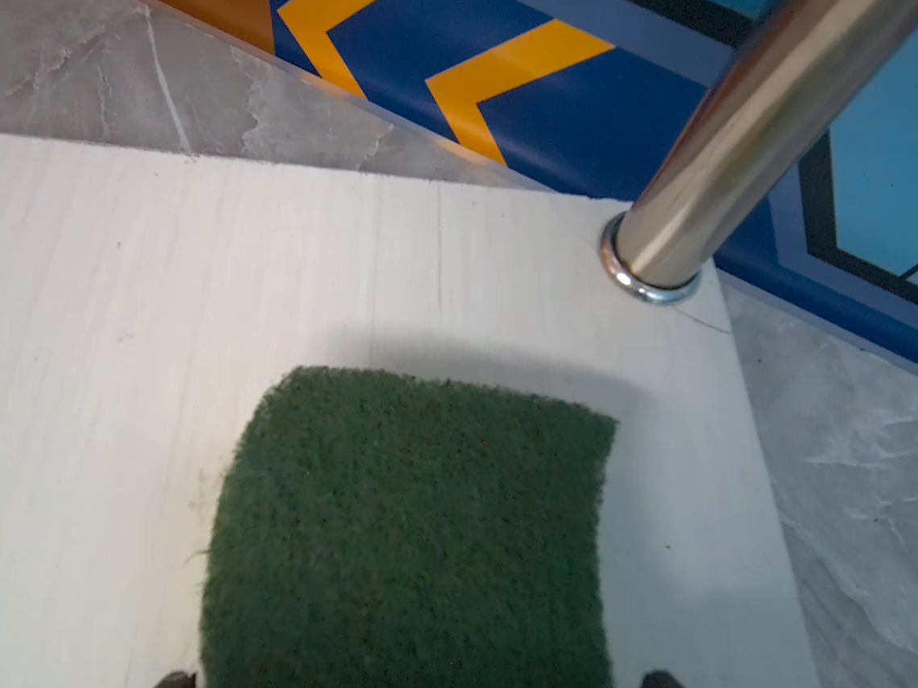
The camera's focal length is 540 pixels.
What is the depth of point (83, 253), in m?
0.14
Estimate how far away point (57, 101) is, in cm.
23.9
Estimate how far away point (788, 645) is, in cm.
12.0
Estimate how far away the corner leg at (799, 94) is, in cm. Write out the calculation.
True span ≈ 2.3 cm
Opposite edges: (743, 46), (831, 122)
Span in the image = √((831 - 743)² + (122 - 46)²) = 116 px
Depth = focal length × true span / span in the image = 540 × 2.3 / 116 = 10.7 cm
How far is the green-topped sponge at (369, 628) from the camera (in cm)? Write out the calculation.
True span ≈ 6.5 cm
Opposite edges: (202, 628), (603, 628)
Span in the image = 603 - 202 = 401 px
Depth = focal length × true span / span in the image = 540 × 6.5 / 401 = 8.8 cm
